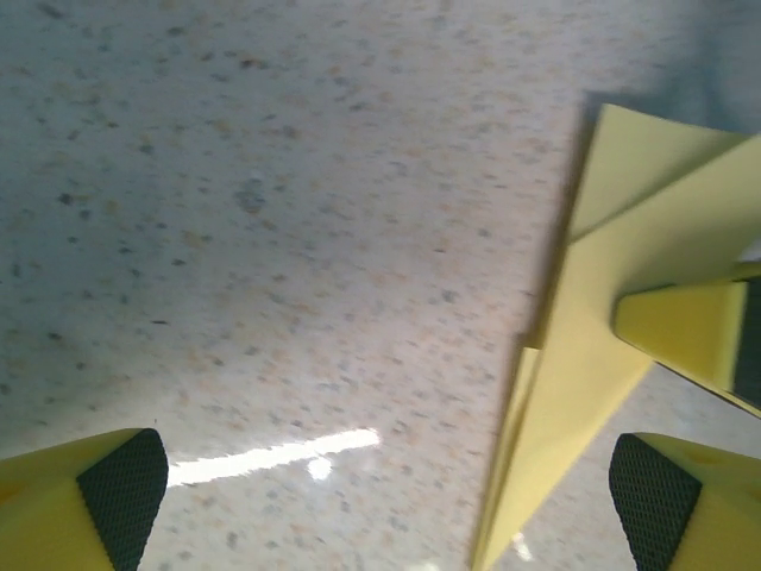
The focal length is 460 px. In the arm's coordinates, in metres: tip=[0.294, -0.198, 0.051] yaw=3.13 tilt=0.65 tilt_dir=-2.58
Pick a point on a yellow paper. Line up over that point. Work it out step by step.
Yellow paper: at (640, 154)
Going straight down, the gripper lands at: (299, 385)
Offset right in the image ~ 0.143 m
Offset up in the image ~ 0.075 m
Image right, in the arm's axes = (cos(yaw), sin(yaw)) = (cos(3.13), sin(3.13)) = (-1.000, 0.012)
Image up, in the arm's axes = (-sin(yaw), cos(yaw)) = (-0.012, -1.000)
Move = offset right * image right + offset up * image up = 0.143 * (-1.000, 0.012) + 0.075 * (-0.012, -1.000) = (-0.144, -0.073) m
Goal = tip + move = (0.294, -0.198) + (-0.144, -0.073) = (0.150, -0.271) m
Distance to move = sqrt((-0.144)**2 + (-0.073)**2) = 0.161 m
Lined up before the move (within 0.02 m)? 0.161 >= 0.02, so no
